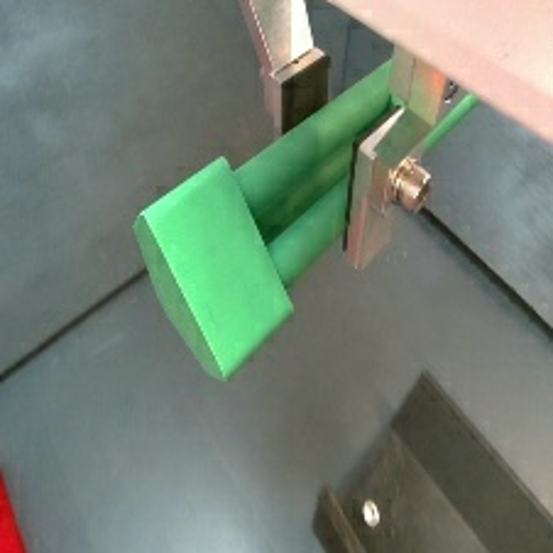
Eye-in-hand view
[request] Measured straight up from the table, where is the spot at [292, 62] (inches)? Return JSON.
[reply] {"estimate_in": 7.8}
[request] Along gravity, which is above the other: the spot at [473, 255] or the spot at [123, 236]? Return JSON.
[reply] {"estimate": "spot at [123, 236]"}
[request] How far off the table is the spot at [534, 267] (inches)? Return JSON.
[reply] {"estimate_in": 1.0}
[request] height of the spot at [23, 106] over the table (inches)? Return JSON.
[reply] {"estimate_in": 3.8}
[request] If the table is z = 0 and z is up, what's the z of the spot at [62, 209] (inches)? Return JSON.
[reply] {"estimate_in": 2.1}
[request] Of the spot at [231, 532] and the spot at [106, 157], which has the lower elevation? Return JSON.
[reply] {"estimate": "spot at [231, 532]"}
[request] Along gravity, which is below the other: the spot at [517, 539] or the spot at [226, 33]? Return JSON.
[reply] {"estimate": "spot at [517, 539]"}
